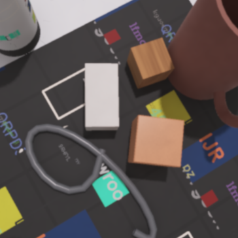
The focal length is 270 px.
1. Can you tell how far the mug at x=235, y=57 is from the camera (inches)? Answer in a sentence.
Looking through the camera, the mug at x=235, y=57 is about 6.9 inches away.
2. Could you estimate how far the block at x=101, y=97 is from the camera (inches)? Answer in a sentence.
The camera is separated from the block at x=101, y=97 by 9.4 inches.
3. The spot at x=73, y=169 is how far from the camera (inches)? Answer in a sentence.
Measured from the camera, the spot at x=73, y=169 is 9.8 inches away.
